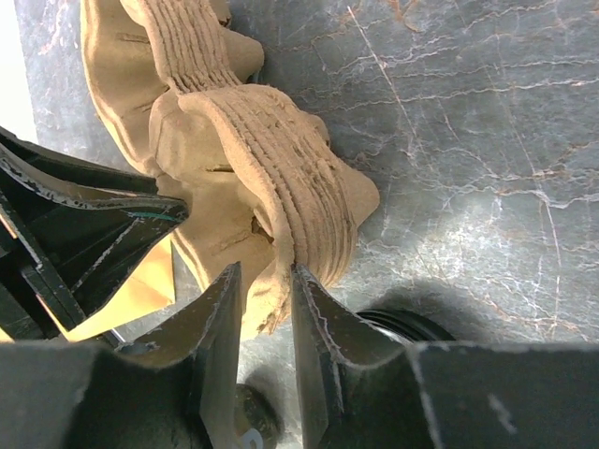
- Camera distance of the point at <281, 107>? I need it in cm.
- about 17.7 cm
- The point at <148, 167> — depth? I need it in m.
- about 0.226 m
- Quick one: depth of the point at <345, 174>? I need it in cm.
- about 18.5 cm
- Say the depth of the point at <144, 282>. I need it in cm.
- about 37.3 cm
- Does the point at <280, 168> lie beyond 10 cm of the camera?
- yep
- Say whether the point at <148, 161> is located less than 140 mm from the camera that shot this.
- nope
